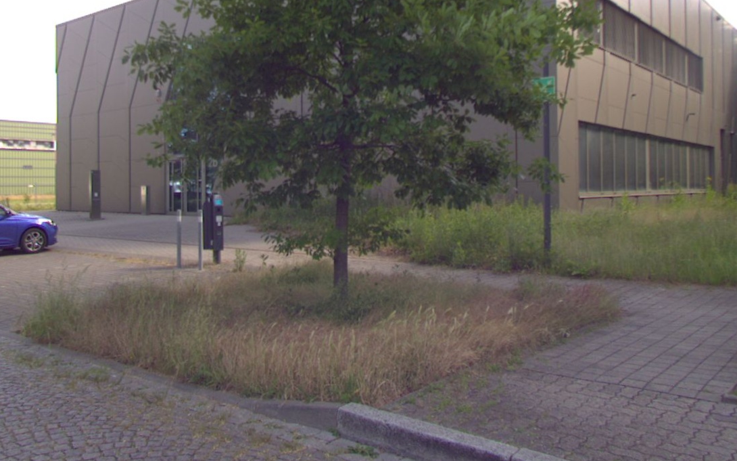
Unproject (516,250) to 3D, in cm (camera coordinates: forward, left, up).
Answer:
(1181, -249, -31)

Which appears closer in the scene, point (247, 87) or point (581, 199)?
point (247, 87)

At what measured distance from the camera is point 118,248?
666 inches

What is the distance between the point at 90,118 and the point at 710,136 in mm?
30844

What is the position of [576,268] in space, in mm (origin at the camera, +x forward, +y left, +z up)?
(11298, -3305, -568)

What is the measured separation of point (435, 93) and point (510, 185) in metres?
2.32

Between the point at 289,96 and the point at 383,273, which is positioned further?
the point at 383,273

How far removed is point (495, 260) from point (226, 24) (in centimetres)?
688

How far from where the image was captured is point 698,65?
33300 mm

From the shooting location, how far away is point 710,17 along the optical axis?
114ft

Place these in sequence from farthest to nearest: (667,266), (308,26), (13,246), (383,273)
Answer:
(13,246) > (383,273) > (667,266) > (308,26)

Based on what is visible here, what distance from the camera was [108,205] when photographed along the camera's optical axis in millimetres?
31776

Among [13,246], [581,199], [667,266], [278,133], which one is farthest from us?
[581,199]

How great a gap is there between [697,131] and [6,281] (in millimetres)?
30435

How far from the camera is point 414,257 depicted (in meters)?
13.5

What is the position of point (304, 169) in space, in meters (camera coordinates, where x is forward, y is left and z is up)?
(7.39, 0.71, 0.65)

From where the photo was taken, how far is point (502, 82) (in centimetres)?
607

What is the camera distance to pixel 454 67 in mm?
6152

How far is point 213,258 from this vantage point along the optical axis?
14386 mm

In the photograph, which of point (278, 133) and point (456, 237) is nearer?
point (278, 133)

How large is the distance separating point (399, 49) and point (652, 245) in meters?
8.48

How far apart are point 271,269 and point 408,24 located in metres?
5.80

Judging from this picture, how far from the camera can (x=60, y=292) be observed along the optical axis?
10380 millimetres
